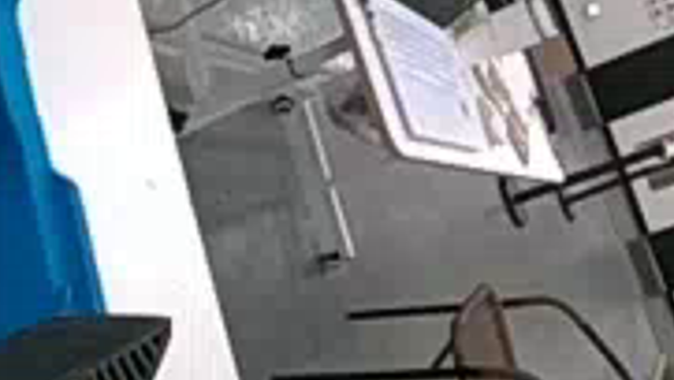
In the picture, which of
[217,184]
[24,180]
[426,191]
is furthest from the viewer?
[426,191]

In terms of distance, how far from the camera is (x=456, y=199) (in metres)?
3.75

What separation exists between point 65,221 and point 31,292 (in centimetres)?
2.8

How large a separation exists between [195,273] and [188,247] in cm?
1.6

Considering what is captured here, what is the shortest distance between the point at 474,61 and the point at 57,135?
1230mm

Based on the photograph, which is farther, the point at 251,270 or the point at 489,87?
the point at 251,270

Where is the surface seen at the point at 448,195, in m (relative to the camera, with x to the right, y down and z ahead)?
(0.512, 0.022, 3.652)

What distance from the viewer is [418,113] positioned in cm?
118.0

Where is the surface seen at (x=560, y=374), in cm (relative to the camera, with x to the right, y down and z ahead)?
(127.8, 104.8, 458.4)

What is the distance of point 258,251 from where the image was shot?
209.0 cm

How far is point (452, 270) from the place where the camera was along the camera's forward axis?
3.34 m

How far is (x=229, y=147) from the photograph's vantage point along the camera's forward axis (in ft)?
7.01

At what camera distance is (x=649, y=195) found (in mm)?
8391

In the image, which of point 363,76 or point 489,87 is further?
point 489,87

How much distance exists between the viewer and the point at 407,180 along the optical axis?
3247mm

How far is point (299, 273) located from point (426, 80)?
105.3 centimetres

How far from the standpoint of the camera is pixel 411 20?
1.30 metres

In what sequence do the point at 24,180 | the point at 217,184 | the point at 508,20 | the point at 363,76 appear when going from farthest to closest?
the point at 217,184
the point at 508,20
the point at 363,76
the point at 24,180

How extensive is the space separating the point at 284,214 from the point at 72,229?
1.94 m

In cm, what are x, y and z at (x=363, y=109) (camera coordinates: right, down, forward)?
(5.4, -15.7, 157.2)

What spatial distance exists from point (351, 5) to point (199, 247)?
659 mm

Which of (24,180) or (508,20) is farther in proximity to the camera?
(508,20)

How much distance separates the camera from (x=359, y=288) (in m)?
2.51
